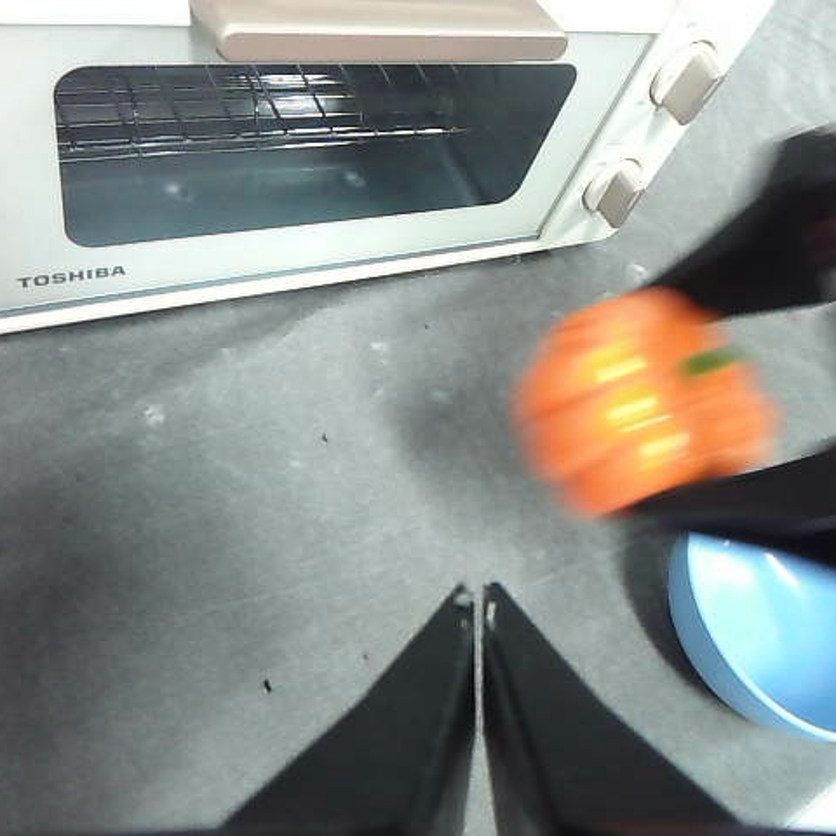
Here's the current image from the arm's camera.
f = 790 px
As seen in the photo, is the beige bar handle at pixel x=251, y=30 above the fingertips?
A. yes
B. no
A. yes
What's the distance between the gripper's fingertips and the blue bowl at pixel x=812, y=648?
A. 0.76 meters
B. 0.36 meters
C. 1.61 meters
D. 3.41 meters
B. 0.36 meters
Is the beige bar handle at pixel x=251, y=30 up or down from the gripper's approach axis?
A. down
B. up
B. up
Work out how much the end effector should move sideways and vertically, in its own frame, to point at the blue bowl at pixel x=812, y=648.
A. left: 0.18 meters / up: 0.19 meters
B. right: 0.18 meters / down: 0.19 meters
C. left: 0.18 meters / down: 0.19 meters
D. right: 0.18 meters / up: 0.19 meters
B. right: 0.18 meters / down: 0.19 meters
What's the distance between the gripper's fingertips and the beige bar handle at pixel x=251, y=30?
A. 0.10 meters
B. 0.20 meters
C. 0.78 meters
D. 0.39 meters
B. 0.20 meters
